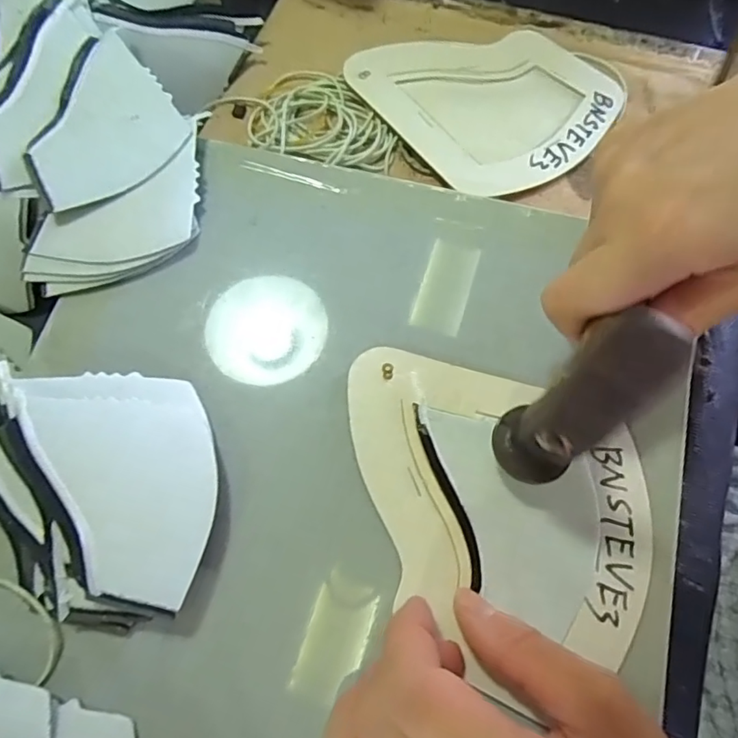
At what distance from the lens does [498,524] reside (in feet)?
0.702

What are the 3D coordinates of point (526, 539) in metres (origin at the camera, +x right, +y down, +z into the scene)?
(0.062, 0.067, 0.212)

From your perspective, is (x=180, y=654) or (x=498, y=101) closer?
(x=180, y=654)

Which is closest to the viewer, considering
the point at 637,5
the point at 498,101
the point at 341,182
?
the point at 341,182

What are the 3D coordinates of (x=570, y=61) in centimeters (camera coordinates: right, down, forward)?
(11.9, -18.2, 31.7)

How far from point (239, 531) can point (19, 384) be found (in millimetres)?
108

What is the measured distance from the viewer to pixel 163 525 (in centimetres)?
19.9

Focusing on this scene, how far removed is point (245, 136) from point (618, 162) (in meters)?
0.207

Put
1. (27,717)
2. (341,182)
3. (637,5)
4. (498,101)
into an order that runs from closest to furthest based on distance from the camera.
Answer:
(27,717)
(341,182)
(498,101)
(637,5)

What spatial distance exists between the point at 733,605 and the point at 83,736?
312 millimetres

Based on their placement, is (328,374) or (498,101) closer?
(328,374)

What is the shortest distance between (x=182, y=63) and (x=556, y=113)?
215 millimetres

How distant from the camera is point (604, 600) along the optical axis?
8.01 inches

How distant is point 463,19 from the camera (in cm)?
33.5

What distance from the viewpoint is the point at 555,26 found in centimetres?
33.1

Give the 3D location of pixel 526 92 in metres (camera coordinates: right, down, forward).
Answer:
(0.091, -0.161, 0.311)

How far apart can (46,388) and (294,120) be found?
195 mm

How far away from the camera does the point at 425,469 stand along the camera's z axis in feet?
0.726

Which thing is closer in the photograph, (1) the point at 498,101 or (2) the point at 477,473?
(2) the point at 477,473

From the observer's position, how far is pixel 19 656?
199mm

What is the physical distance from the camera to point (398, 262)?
0.840 feet

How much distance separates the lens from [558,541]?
210 millimetres

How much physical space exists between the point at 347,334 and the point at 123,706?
168 millimetres
